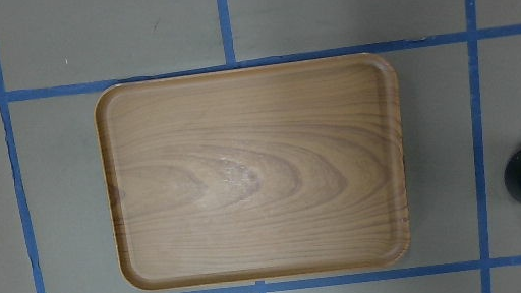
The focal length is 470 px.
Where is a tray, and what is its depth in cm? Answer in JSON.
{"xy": [259, 172], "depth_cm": 49.2}
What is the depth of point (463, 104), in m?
0.480
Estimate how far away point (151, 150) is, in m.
0.490
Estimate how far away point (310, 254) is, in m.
0.504
